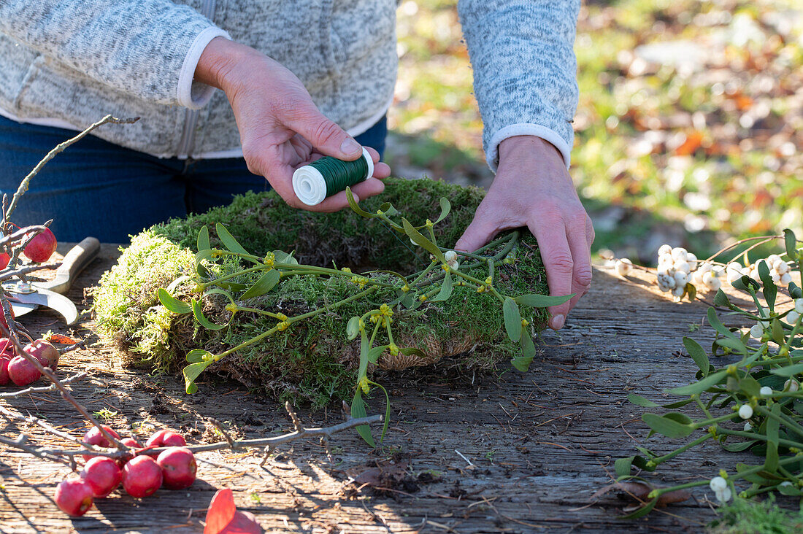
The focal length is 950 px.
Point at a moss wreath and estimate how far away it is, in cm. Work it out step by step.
Pixel: (324, 333)
Edge pixels: (96, 300), (546, 287)
Size in pixels = sqrt((546 - 96)^2 + (300 - 287)^2) = 450 px
True size: about 37.1 cm
Depth = focal length * true size / size in pixels = 950 * 37.1 / 450 = 78.3 cm
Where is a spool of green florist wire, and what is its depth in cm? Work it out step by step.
Pixel: (330, 177)
Edge pixels: (293, 190), (372, 162)
Size in pixels = sqrt((372 - 293)^2 + (190 - 162)^2) = 84 px
True size: about 7.5 cm
Depth = focal length * true size / size in pixels = 950 * 7.5 / 84 = 84.8 cm
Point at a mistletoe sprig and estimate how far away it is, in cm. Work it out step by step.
Pixel: (367, 284)
Edge pixels: (158, 296), (569, 296)
Size in pixels = 569 - 158 = 411 px
True size: about 32.4 cm
Depth = focal length * true size / size in pixels = 950 * 32.4 / 411 = 74.9 cm
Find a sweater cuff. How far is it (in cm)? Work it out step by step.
Pixel: (526, 132)
Edge pixels: (488, 143), (564, 140)
Size in pixels = sqrt((564 - 488)^2 + (143 - 140)^2) = 76 px
True size: about 7.4 cm
Depth = focal length * true size / size in pixels = 950 * 7.4 / 76 = 92.5 cm
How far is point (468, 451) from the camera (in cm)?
72.1
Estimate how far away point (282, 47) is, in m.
1.063
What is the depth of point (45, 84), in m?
1.020
